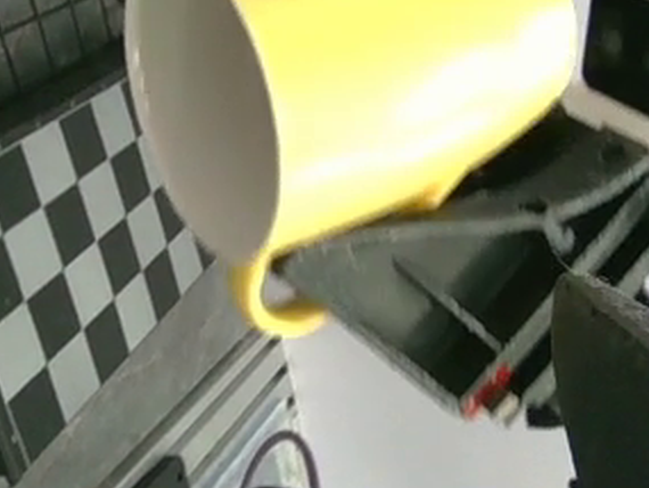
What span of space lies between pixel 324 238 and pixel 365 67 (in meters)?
0.056

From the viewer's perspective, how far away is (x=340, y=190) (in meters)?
0.226

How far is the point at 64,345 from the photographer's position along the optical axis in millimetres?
507

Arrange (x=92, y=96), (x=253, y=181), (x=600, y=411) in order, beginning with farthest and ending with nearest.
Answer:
(x=92, y=96)
(x=253, y=181)
(x=600, y=411)

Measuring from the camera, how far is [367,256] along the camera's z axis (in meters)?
0.275

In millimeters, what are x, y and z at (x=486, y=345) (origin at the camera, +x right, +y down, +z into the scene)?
(48, 30, 303)

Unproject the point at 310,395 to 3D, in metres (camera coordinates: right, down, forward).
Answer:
(-0.014, 0.132, 0.878)

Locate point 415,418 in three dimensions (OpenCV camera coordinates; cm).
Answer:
(7.6, 14.6, 85.4)

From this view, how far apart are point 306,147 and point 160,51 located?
6.6 centimetres

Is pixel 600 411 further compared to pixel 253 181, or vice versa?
pixel 253 181

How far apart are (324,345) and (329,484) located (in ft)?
0.447

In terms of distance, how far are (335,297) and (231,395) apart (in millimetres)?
505

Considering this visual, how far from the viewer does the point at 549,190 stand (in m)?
0.295

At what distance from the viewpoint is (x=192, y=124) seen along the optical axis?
25.7cm

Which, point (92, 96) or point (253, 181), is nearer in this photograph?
point (253, 181)

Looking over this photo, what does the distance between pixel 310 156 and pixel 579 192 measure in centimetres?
11.0

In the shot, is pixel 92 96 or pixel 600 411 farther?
pixel 92 96

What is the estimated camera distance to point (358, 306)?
0.925 feet

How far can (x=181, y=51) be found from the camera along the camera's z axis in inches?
9.92

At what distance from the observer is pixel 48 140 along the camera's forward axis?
0.506 m

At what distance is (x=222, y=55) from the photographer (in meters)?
0.243

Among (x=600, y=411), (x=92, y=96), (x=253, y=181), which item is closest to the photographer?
(x=600, y=411)

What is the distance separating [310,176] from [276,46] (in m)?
0.030
